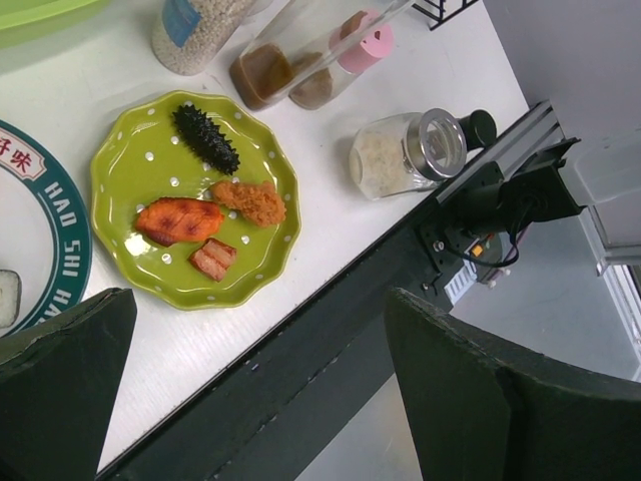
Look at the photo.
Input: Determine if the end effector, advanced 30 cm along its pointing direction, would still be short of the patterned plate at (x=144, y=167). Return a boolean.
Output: False
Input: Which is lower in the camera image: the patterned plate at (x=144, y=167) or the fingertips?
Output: The fingertips
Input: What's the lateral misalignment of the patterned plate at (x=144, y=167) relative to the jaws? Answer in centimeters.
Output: left 10.0
